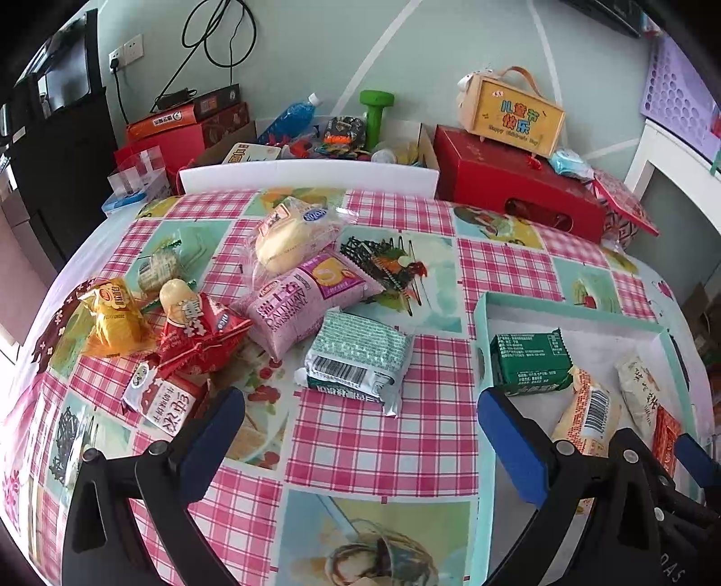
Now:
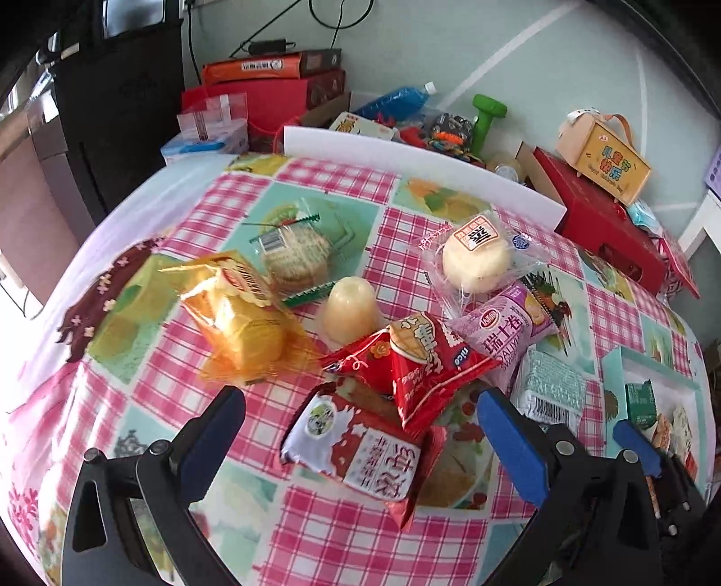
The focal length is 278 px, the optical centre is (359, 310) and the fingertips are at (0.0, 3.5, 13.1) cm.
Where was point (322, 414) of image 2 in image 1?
[141, 372]
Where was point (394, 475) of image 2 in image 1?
[174, 415]
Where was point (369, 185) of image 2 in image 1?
[229, 205]
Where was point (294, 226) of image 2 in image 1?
[158, 253]
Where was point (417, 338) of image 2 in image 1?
[183, 310]
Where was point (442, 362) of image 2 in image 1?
[206, 327]
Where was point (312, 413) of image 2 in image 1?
[136, 372]
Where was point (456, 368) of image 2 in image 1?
[219, 331]
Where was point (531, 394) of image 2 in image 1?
[312, 353]
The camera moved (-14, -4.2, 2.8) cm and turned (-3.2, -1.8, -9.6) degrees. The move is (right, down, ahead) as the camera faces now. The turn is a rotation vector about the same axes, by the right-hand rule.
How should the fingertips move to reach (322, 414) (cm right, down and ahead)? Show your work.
Same point in image 1: (141, 372)
Lens distortion: too large to triangulate
Depth ≈ 13.1 cm
Right of the camera ≈ -1.8 cm
Down from the camera ≈ 5.2 cm
Offset = (right, down, depth) - fingertips = (-1.8, 5.2, 13.1) - (0.0, 3.5, 13.1) = (-1.8, 1.7, 0.0) cm
Between the fingers? maybe
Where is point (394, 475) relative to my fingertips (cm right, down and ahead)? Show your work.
Same point in image 1: (174, 415)
Lens distortion: too large to triangulate
Depth ≈ 11.9 cm
Right of the camera ≈ 1.7 cm
Down from the camera ≈ 8.2 cm
Offset = (right, down, depth) - fingertips = (1.7, 8.2, 11.9) - (0.0, 3.5, 13.1) = (1.7, 4.7, -1.2) cm
Between the fingers? no
